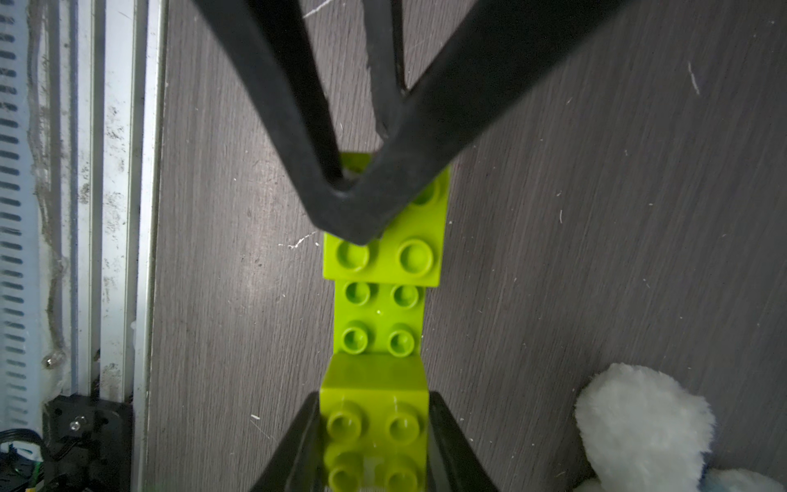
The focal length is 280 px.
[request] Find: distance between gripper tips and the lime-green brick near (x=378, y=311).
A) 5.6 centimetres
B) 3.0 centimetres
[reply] B
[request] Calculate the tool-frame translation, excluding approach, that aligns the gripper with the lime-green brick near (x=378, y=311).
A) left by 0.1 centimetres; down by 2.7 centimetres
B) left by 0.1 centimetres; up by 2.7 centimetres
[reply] B
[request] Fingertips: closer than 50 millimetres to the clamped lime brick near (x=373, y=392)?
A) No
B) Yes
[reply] B
